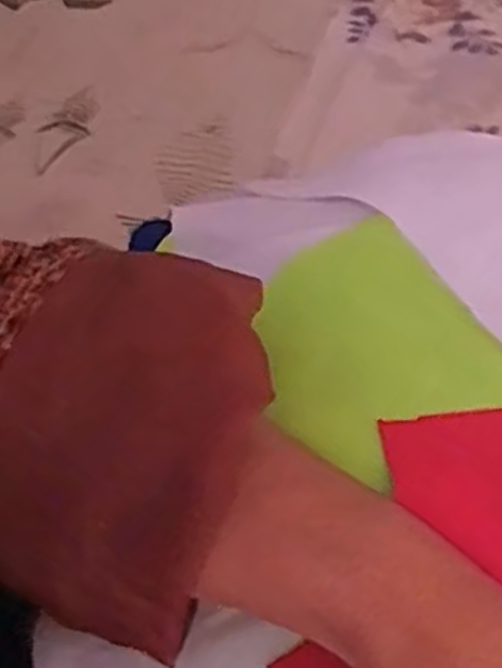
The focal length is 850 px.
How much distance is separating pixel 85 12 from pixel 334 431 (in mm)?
782

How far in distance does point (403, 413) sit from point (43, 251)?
127 mm

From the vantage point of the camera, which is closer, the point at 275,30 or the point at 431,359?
the point at 431,359

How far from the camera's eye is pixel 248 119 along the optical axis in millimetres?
843

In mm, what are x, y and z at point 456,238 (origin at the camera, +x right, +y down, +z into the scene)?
(76, -35, 315)

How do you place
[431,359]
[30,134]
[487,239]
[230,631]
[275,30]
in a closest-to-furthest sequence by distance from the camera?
1. [230,631]
2. [431,359]
3. [487,239]
4. [30,134]
5. [275,30]

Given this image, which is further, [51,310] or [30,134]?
[30,134]

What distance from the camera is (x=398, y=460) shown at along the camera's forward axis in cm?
26.4

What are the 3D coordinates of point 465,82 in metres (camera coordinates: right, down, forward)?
(0.206, -0.240, 0.827)

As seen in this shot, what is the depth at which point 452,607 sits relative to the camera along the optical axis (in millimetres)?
191

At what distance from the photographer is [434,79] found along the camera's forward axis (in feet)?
2.756

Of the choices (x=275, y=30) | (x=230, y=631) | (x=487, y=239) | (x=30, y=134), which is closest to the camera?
(x=230, y=631)

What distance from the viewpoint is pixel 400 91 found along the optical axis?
83.2 cm

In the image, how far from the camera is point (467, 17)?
892mm

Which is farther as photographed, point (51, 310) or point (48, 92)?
point (48, 92)

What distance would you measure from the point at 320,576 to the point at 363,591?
1.2 cm

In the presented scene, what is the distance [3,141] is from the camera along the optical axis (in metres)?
0.817

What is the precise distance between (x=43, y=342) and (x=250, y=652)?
11.3cm

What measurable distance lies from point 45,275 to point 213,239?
8.4 centimetres

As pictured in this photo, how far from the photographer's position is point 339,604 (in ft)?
0.662

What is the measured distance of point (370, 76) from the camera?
85.1 cm

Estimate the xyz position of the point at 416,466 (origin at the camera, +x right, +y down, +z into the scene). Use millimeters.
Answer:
(52, 42, 263)

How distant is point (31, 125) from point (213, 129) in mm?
170
